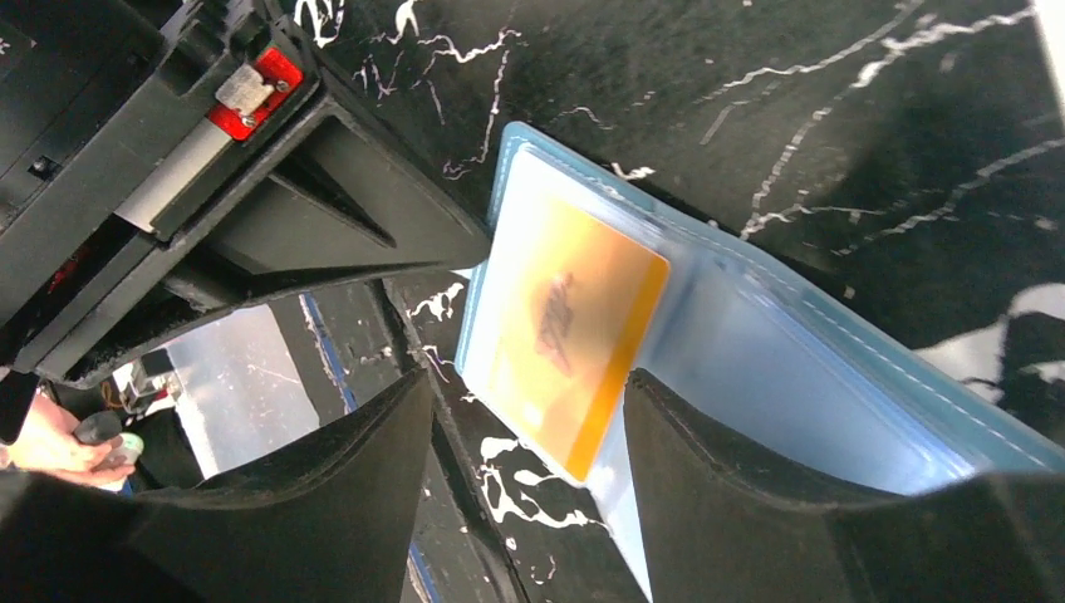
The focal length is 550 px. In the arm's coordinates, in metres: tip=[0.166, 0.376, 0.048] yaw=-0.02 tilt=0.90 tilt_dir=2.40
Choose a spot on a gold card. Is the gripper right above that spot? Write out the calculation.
Gold card: at (582, 298)
Spot straight below the gripper: (577, 352)
Offset right in the image: about 0.002 m
Offset up in the image: about 0.018 m
Image right, in the arm's axes = (cos(yaw), sin(yaw)) = (cos(-0.02), sin(-0.02)) = (1.000, -0.020)
Image up, in the arm's axes = (-sin(yaw), cos(yaw)) = (0.020, 1.000)
Move = offset right * image right + offset up * image up = 0.002 * (1.000, -0.020) + 0.018 * (0.020, 1.000) = (0.002, 0.018) m
Goal = tip + move = (0.166, 0.376) + (0.002, 0.018) = (0.168, 0.394) m
Distance to move = sqrt(0.002^2 + 0.018^2) = 0.018 m
Lined up (within 0.02 m)? 0.018 < 0.02, so yes
